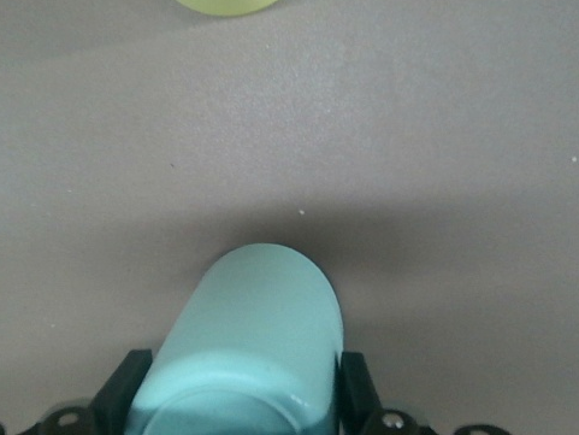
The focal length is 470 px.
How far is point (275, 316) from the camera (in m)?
0.143
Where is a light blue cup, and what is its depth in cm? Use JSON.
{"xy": [232, 413], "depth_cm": 11.5}
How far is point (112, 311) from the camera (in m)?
0.208
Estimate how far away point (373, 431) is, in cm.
10.8
